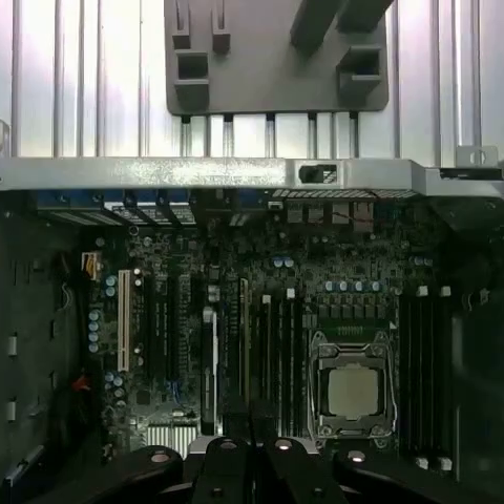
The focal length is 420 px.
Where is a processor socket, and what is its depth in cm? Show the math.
Pixel: (351, 392)
Endpoints: (353, 345), (353, 437)
Size in pixels = 437 − 345 = 92 px
Physical size ≈ 8.0 cm
Distance = focal length × physical size / size in pixels = 420 × 8.0 / 92 = 36.5 cm
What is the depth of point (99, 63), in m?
0.389
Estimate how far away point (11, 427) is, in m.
0.243
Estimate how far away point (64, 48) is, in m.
0.389
